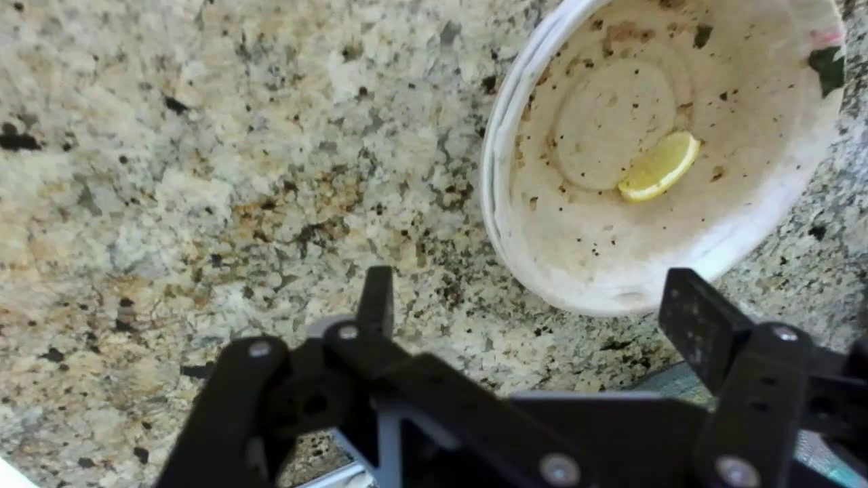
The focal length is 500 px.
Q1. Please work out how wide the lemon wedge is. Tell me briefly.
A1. 1.1 inches or so.

